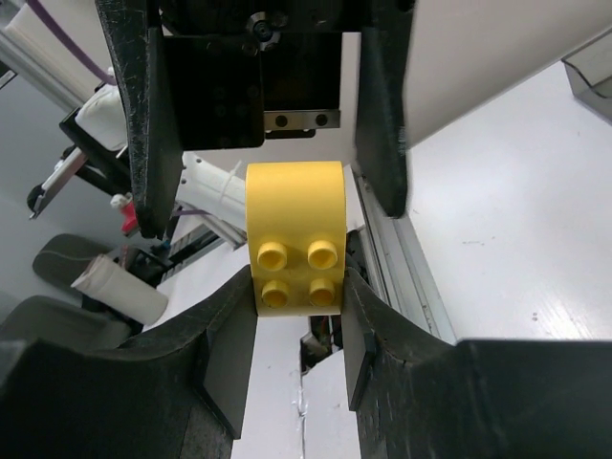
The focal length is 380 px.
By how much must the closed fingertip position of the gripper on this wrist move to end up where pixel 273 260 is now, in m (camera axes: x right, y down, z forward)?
(-0.007, -0.008, -0.025)

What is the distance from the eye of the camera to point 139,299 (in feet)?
2.73

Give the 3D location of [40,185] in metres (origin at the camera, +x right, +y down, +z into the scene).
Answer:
(-0.593, -0.088, 0.804)

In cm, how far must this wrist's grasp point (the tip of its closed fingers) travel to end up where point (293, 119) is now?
8.1

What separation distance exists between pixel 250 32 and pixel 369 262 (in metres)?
0.45

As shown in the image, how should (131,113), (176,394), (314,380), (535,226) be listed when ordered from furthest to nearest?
(314,380) → (535,226) → (131,113) → (176,394)

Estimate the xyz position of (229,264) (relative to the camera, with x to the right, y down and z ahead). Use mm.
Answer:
(-187, 82, 821)

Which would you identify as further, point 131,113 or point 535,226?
point 535,226

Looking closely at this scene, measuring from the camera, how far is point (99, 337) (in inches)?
78.17

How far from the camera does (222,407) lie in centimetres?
8.8

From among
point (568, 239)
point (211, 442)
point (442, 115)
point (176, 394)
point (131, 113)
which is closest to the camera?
point (176, 394)

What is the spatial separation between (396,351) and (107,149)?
0.46 metres

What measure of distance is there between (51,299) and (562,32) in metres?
2.38

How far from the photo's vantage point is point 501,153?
54.7cm

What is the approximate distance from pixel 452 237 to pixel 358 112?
0.39 meters

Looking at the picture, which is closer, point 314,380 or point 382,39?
point 382,39

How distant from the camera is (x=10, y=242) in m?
2.43

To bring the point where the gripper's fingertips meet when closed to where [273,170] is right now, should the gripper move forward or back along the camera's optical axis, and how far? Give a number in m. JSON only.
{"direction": "back", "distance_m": 0.029}

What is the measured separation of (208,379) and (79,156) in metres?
1.02

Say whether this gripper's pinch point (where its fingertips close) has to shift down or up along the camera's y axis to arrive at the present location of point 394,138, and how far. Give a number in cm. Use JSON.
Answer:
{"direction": "up", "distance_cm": 4.9}

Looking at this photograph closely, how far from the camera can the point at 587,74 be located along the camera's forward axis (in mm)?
509

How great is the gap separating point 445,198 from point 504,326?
0.22m

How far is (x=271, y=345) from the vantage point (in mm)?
591

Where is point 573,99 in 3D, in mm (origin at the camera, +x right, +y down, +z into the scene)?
(370, -181, 529)

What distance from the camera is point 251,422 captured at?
523 mm

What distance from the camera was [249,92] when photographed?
6.64 inches

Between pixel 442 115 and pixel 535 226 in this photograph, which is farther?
pixel 442 115
